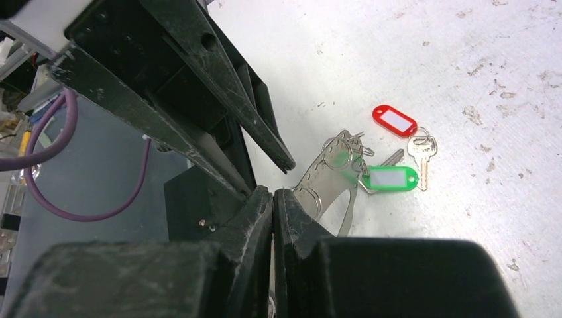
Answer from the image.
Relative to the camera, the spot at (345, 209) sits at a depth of 28 cm.
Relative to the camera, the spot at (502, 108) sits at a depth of 25 cm.
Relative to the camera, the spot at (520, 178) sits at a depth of 23 cm.
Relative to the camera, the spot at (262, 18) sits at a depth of 47 cm.
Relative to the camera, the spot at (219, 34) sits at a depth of 17 cm.
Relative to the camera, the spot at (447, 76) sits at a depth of 29 cm.
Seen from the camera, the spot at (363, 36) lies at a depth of 36 cm.
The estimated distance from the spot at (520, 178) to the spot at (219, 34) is 25 cm.
